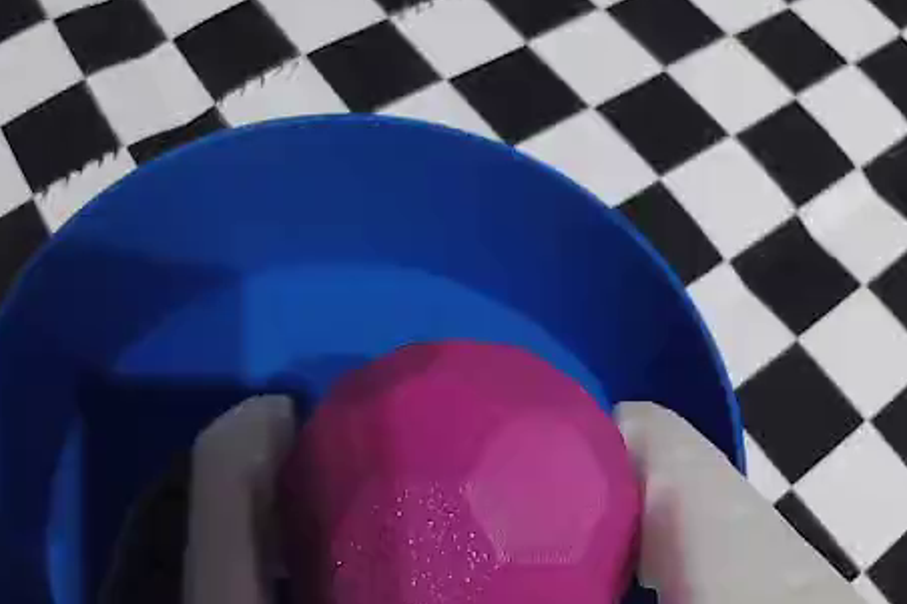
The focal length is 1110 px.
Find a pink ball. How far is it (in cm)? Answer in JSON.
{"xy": [460, 496], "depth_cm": 9.9}
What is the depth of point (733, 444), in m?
0.133
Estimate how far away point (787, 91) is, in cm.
22.3
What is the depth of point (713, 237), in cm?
20.1
